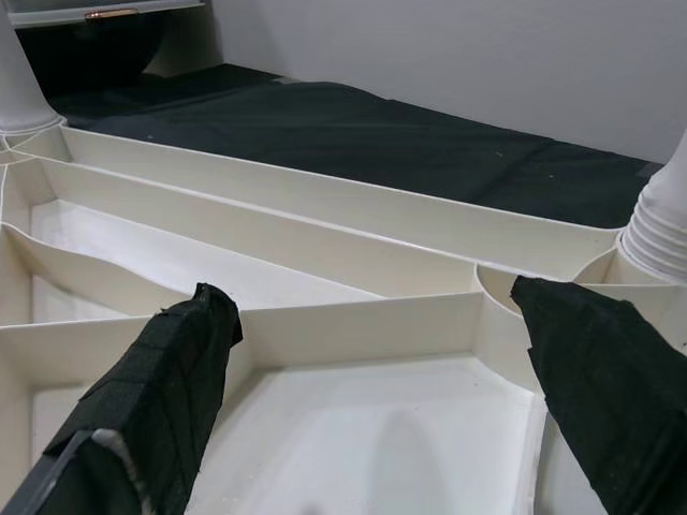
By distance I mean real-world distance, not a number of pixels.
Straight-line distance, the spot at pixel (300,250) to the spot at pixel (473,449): 139 mm.
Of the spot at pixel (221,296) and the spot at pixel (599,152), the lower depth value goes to the spot at pixel (221,296).
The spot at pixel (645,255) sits 186 mm from the camera.
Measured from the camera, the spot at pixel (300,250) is 246 mm away.
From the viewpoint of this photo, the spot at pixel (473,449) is 148 mm away.
